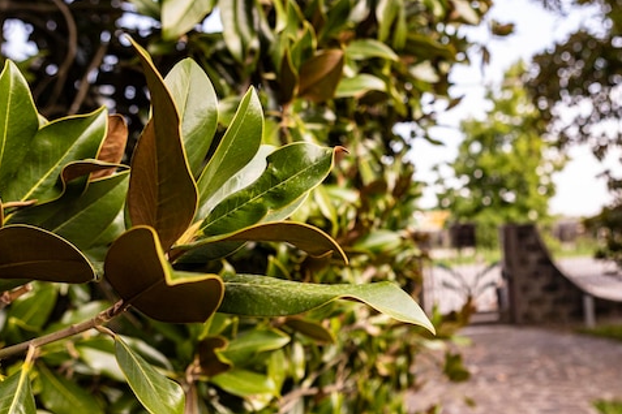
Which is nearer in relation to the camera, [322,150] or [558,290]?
[322,150]

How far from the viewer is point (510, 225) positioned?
33.2 feet

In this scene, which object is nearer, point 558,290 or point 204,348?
point 204,348

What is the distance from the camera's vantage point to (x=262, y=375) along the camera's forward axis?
956mm

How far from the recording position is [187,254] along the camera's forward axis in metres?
0.50

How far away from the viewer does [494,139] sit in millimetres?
14477

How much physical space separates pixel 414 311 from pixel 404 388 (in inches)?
55.4

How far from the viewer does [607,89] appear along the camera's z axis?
7.03 m

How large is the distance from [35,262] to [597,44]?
7.18 m

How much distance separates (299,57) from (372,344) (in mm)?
724

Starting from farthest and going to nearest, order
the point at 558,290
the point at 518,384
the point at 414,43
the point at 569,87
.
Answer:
1. the point at 558,290
2. the point at 569,87
3. the point at 518,384
4. the point at 414,43

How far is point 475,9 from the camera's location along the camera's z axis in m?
1.67

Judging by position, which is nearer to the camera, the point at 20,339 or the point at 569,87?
the point at 20,339

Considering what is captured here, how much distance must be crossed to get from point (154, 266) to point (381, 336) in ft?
3.77

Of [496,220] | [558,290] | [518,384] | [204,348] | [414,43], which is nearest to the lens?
[204,348]

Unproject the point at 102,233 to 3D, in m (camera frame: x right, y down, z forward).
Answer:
(-0.20, 0.03, 0.60)

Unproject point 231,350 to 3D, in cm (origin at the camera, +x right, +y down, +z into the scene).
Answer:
(-12, 22, 93)

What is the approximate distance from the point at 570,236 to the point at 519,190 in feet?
7.24

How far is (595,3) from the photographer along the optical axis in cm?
705

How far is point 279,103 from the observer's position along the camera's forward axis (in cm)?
108

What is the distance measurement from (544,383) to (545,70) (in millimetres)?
3797

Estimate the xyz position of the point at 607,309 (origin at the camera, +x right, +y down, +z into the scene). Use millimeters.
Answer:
(4787, 1656, 9752)

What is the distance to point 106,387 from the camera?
46.3 inches
